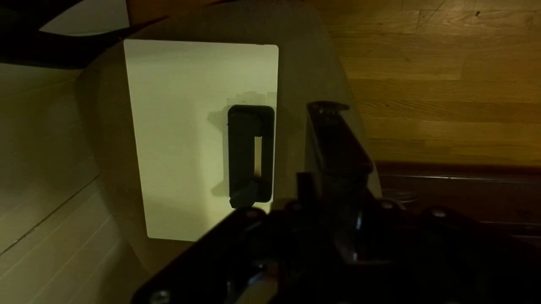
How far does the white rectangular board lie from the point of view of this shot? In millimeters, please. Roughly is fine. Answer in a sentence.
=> I'd estimate 404 millimeters.
